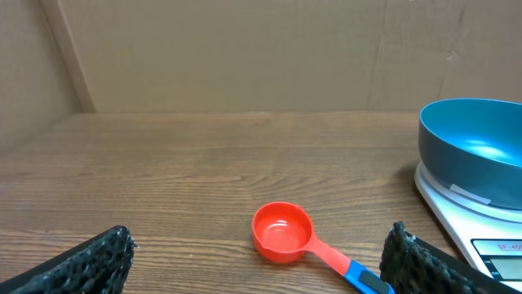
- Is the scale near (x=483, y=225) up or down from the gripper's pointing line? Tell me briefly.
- Shift down.
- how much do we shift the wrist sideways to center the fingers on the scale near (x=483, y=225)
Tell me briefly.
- I'd say 9.0 in to the right.
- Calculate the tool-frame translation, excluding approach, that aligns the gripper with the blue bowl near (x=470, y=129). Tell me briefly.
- Move 11.3 in to the right and 2.5 in down.
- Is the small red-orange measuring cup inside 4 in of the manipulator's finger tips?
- no
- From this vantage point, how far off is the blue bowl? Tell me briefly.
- Somewhere near 14.2 in.
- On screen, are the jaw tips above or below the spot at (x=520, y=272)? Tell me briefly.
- In the picture, the jaw tips are above the spot at (x=520, y=272).
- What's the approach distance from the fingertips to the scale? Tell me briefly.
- About 5.5 in.
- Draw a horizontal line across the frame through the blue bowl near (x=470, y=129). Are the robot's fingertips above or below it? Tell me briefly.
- In the frame, the robot's fingertips are below the blue bowl near (x=470, y=129).
